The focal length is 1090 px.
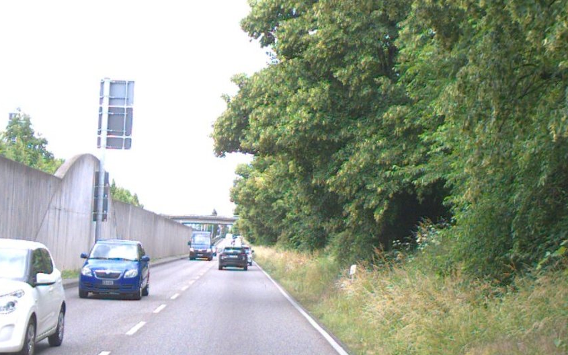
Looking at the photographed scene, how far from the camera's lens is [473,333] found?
1350cm

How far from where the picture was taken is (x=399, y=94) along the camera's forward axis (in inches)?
1121

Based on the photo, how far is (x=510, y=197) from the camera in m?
17.3

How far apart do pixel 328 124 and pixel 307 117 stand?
0.71 meters

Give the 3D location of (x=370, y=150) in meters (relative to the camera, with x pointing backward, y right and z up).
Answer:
(-28.35, 2.25, 0.67)

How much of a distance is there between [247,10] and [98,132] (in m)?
16.0

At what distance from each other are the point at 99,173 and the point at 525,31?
126 feet

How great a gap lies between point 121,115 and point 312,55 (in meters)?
18.8

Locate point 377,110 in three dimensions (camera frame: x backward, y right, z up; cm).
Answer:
(-2917, 249, 170)

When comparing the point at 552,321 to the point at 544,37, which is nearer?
the point at 544,37

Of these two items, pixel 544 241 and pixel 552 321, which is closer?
pixel 552 321

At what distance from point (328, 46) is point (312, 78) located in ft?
6.99

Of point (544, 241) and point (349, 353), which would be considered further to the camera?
point (544, 241)

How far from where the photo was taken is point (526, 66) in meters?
13.6

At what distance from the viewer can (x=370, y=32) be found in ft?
94.7

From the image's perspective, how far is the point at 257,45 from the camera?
31.4 metres

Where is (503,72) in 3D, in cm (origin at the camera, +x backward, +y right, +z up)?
(-1282, 255, 116)

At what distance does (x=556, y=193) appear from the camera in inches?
678

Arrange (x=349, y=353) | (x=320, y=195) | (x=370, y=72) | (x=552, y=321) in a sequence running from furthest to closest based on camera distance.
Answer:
(x=320, y=195) > (x=370, y=72) > (x=349, y=353) > (x=552, y=321)

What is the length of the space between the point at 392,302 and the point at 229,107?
12.5 meters

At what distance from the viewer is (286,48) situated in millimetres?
30152

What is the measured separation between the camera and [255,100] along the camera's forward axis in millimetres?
30801

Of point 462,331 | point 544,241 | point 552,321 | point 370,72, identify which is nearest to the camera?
point 552,321
